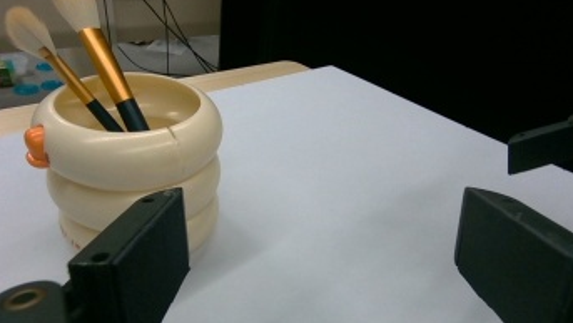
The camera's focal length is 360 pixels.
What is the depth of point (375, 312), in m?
0.24
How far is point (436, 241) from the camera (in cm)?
30.3
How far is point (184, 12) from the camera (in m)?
1.59
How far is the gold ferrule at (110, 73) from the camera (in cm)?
20.3
